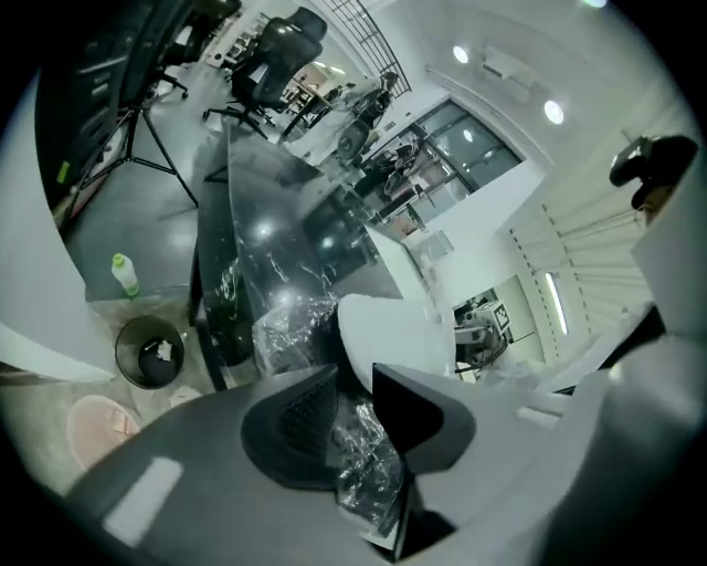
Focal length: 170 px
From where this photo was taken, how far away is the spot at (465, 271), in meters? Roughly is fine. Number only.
3.68

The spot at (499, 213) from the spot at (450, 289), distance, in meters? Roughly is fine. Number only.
2.27

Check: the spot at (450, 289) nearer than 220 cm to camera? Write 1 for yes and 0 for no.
0

